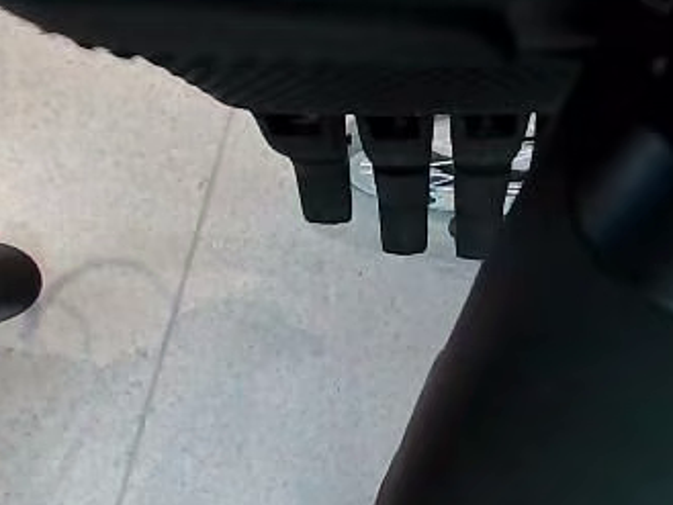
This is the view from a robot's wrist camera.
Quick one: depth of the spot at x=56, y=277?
25.7 inches.
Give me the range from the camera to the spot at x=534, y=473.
2.4 inches.
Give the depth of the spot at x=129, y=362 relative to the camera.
26.4 inches.
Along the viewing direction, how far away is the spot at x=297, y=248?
28.3 inches.
